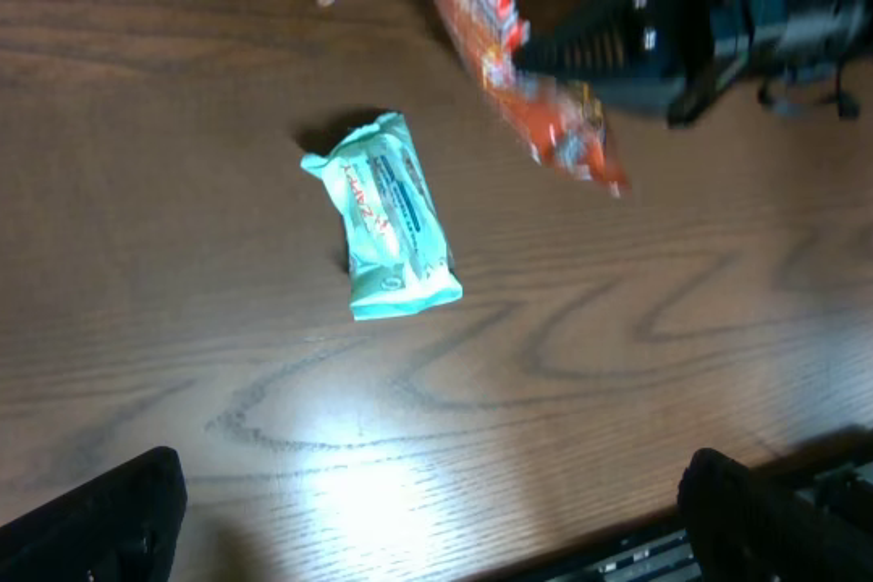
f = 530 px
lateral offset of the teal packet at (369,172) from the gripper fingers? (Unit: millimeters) left by 34 mm
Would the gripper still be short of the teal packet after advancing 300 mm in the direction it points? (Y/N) N
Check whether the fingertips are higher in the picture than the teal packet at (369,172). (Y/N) N
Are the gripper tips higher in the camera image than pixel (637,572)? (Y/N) Y
